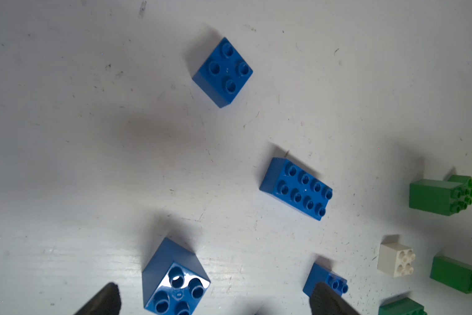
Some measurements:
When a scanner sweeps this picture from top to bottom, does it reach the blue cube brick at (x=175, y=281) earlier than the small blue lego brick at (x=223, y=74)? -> no
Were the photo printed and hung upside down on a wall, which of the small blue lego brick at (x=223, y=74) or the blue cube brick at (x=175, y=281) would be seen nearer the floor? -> the small blue lego brick
